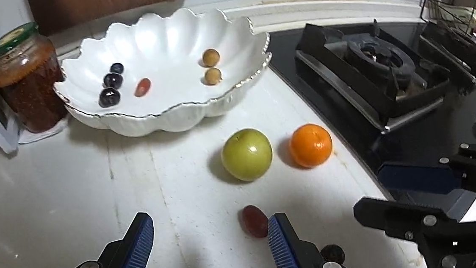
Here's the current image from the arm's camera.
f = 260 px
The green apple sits 0.22 metres from the camera.
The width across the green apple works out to 0.05 metres.
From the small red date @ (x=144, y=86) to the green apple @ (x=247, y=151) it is 0.19 metres.
